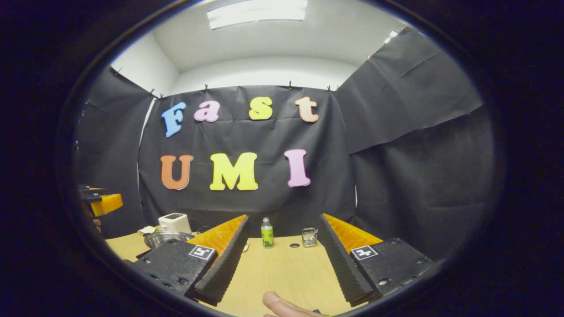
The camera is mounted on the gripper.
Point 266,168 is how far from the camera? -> Somewhere near 40.3 inches.
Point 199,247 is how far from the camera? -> Somewhere near 2.6 inches.
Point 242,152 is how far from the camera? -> Somewhere near 40.4 inches.
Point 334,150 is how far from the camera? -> Somewhere near 42.3 inches.
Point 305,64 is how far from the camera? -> Somewhere near 75.6 inches.
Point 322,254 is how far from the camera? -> Somewhere near 20.2 inches.
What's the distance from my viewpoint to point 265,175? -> Looks like 39.7 inches.
